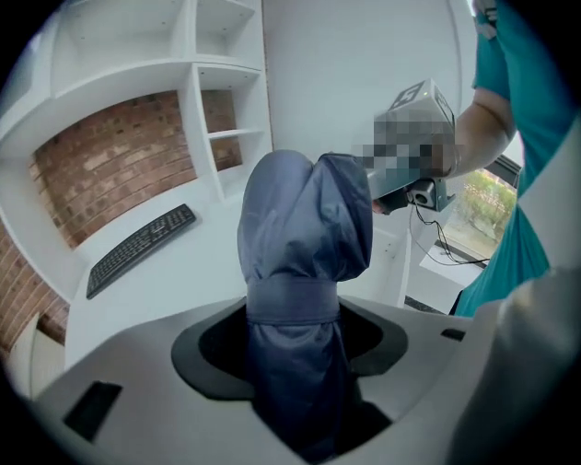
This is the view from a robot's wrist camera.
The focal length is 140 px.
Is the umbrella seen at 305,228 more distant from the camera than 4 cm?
Yes

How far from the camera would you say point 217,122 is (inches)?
22.2 in

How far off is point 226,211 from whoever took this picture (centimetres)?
44.6 cm

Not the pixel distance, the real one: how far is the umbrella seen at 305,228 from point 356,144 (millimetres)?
756 mm

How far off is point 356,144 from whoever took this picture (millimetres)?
603 mm

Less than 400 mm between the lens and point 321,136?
No

